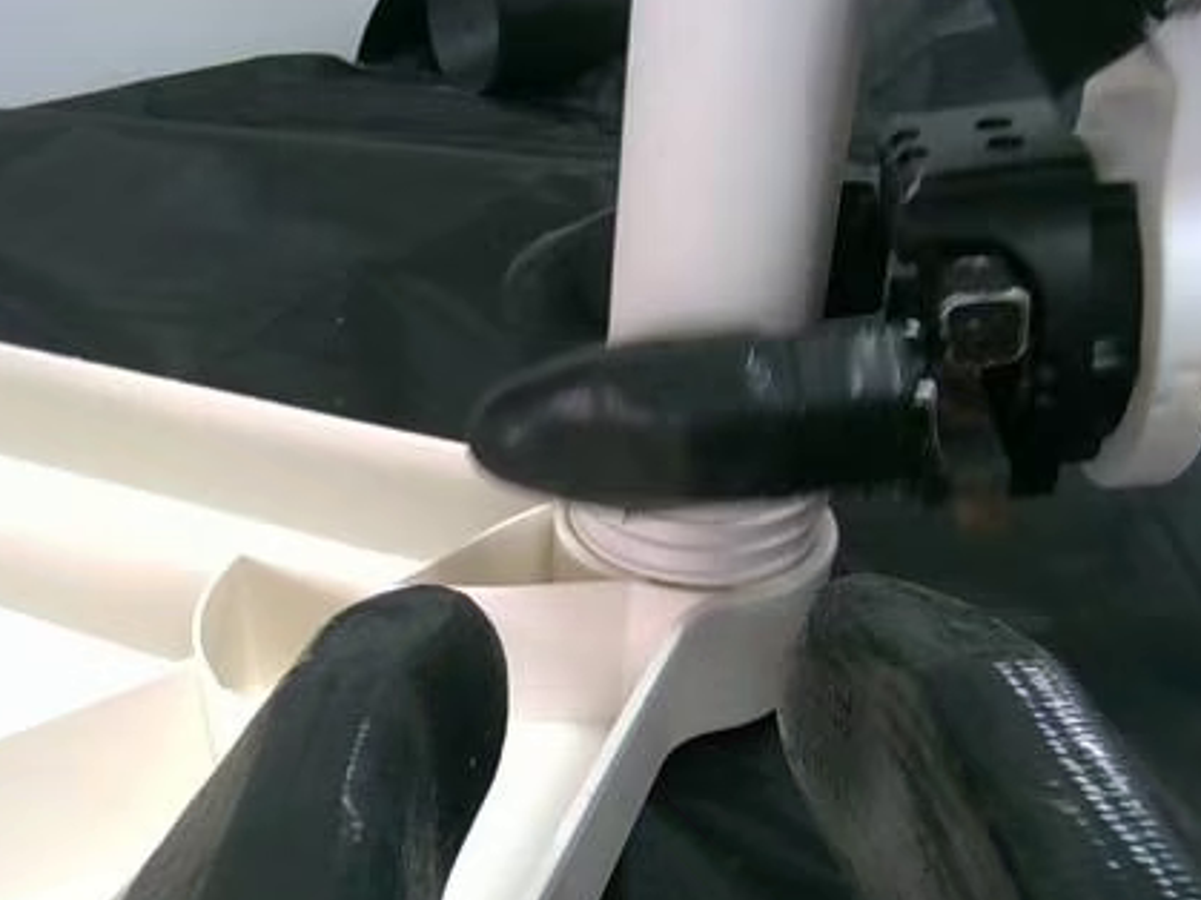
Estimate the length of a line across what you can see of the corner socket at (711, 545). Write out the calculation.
True size ≈ 4.8 cm
Edge pixels: (566, 550), (836, 541)
Apparent size = sqrt((836 - 566)^2 + (550 - 541)^2) = 270 px
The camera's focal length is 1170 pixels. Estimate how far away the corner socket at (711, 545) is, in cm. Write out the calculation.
Distance = focal length * true size / apparent size = 1170 * 4.8 / 270 = 20.8 cm
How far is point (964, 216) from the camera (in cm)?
16.5
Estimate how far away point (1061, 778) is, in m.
0.065
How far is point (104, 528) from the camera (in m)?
0.253
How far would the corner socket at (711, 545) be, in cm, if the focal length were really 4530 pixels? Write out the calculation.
Distance = focal length * true size / apparent size = 4530 * 4.8 / 270 = 80.5 cm
